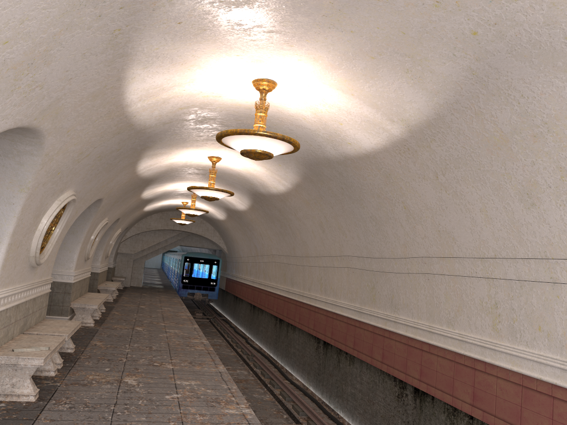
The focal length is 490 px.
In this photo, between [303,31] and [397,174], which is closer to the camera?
[303,31]

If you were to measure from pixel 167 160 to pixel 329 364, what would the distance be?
5615mm

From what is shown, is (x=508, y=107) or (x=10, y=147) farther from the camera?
(x=10, y=147)

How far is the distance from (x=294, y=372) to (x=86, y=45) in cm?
1089

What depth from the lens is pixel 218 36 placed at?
15.0ft

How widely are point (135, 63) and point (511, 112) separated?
344cm

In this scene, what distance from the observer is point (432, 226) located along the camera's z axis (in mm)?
6570

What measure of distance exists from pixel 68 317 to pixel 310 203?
6.17 metres

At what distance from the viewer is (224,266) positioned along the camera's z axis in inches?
1053

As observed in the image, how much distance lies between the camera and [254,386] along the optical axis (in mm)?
12014

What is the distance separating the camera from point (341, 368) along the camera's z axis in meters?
10.0

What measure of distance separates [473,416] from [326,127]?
412cm

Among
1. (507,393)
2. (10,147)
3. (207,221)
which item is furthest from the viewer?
(207,221)

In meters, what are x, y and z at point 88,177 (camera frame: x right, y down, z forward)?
(-3.04, -0.55, 7.67)

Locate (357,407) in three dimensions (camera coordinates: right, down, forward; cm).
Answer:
(138, 360, 909)

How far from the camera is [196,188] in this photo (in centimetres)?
1006

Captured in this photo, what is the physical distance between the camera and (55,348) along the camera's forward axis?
21.0ft

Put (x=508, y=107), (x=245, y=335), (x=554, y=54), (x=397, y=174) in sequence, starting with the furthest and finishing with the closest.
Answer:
(x=245, y=335), (x=397, y=174), (x=508, y=107), (x=554, y=54)

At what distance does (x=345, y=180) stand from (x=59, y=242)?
5120mm

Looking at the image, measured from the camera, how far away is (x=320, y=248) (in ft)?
36.6

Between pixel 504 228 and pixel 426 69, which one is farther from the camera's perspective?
pixel 504 228

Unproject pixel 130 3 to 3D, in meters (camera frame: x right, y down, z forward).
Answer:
(-1.08, -1.49, 3.48)

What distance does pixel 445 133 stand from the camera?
5237 millimetres
